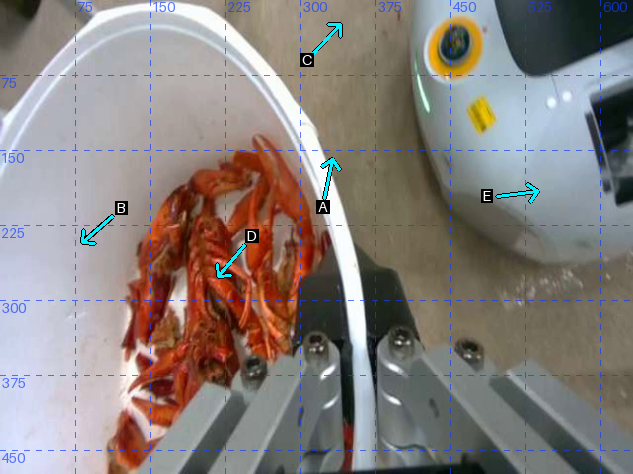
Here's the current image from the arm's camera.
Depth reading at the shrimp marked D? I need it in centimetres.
20.8
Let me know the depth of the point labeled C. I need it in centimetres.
86.0
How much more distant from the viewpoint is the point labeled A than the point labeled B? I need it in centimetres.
61.4
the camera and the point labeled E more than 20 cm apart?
yes
